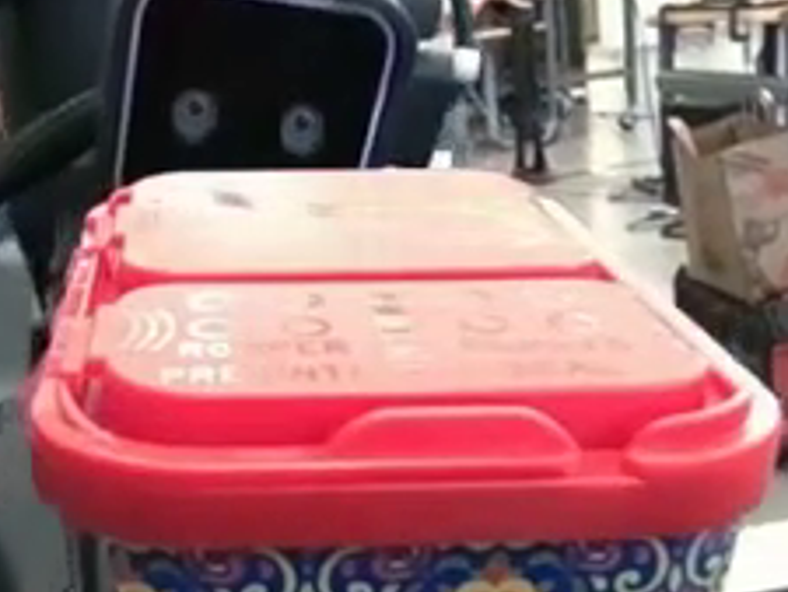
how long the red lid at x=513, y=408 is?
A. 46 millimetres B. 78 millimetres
A
